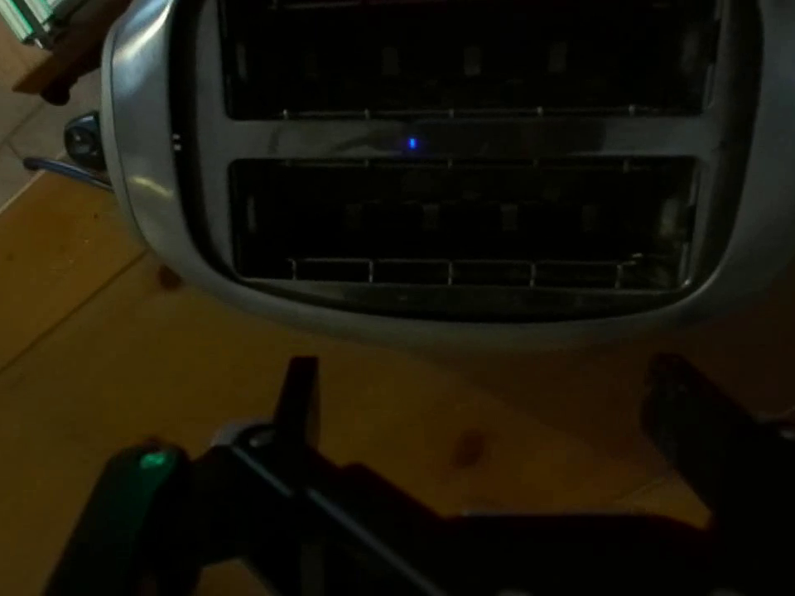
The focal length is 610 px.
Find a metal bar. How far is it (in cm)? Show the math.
Pixel: (460, 139)
Endpoints: (231, 140), (717, 138)
Span in the image = √((717 - 231)² + (140 - 138)²) = 486 px
True span ≈ 14.1 cm
Depth = focal length · true span / span in the image = 610 · 14.1 / 486 = 17.7 cm
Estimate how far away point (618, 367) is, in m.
0.36
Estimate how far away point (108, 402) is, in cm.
42.6
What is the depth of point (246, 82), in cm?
19.4
